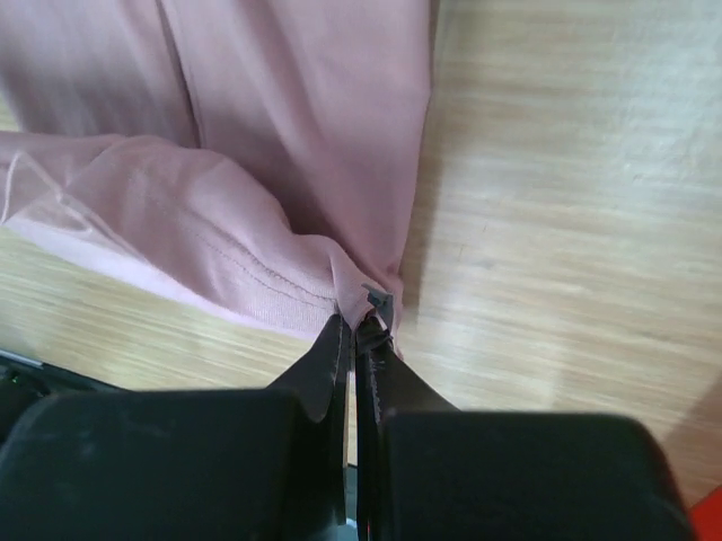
estimated depth of the point at (428,151): 18 centimeters
estimated depth of the point at (256,233): 17 centimeters
estimated depth of the point at (652,330): 20 centimeters
estimated depth of the point at (659,206): 16 centimeters
estimated depth of the point at (328,19): 15 centimeters
estimated depth of the point at (689,469): 25 centimeters
depth at the point at (1,396): 47 centimeters
